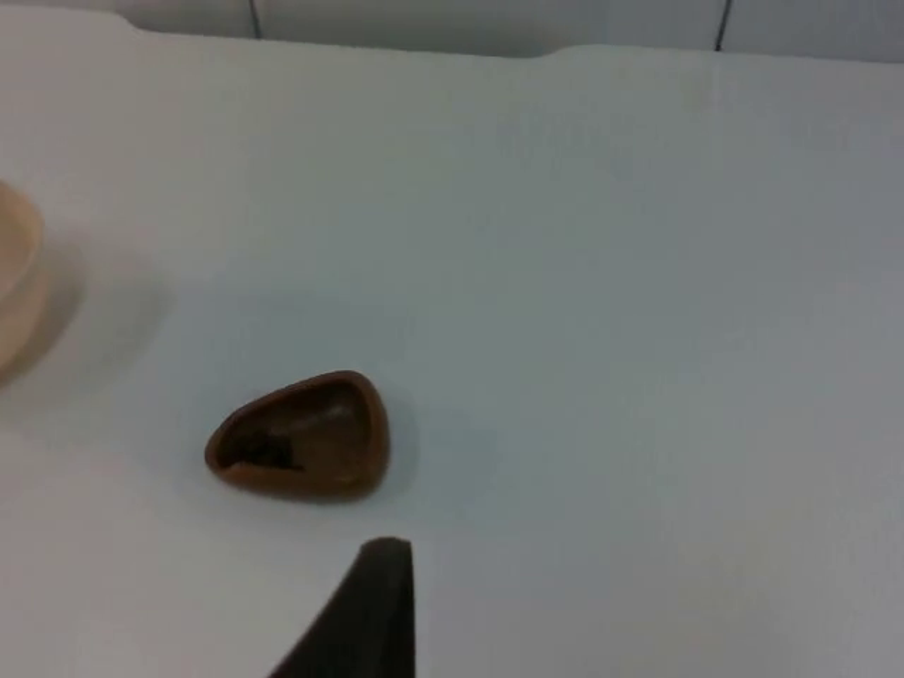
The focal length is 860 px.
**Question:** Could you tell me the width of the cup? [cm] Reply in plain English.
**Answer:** The width across the cup works out to 9.4 cm.

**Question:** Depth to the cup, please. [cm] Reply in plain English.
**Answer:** From the lens, the cup is about 46.8 cm away.

